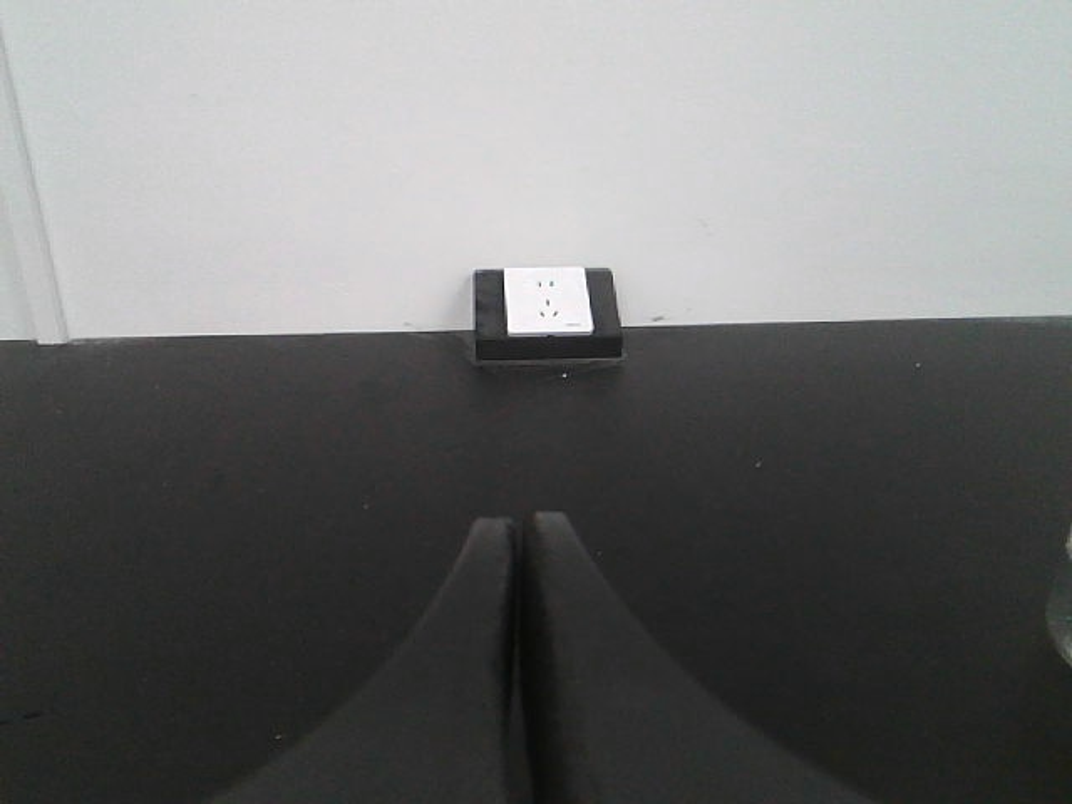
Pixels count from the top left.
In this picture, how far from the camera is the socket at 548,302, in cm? 82.6 centimetres
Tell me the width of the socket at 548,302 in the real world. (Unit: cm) 8.5 centimetres
